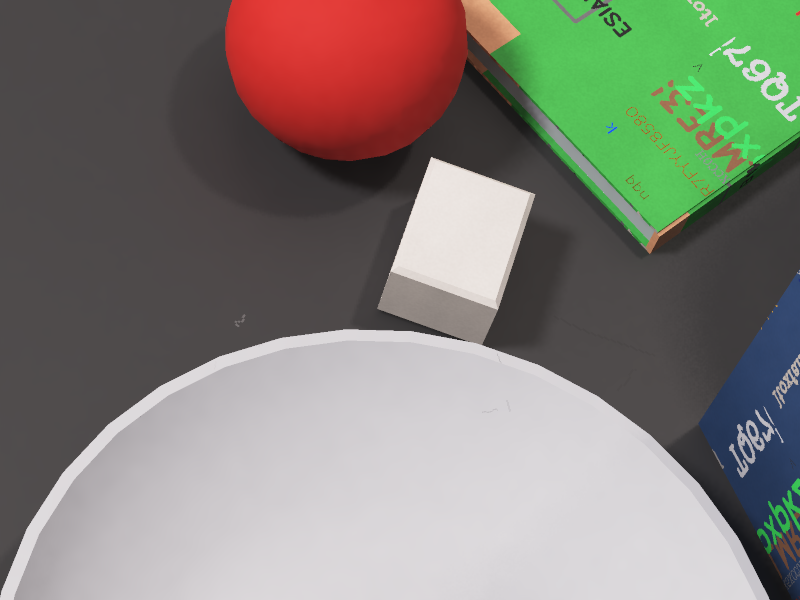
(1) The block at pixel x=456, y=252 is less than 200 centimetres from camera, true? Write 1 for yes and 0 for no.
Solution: 1
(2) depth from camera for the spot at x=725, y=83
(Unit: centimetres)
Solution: 68.6 centimetres
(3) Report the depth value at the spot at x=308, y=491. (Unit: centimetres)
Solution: 60.6 centimetres
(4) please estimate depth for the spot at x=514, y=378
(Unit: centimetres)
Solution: 60.6 centimetres
